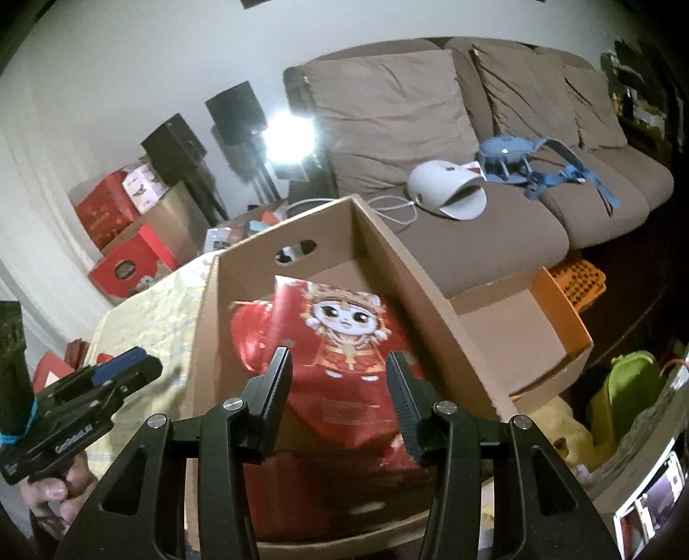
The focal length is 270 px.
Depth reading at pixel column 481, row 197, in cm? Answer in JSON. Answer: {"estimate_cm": 58.9}
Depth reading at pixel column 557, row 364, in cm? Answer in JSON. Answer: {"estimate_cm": 44.0}
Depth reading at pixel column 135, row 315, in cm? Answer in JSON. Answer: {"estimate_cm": 41.5}
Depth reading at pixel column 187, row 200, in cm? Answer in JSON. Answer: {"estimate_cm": 90.6}
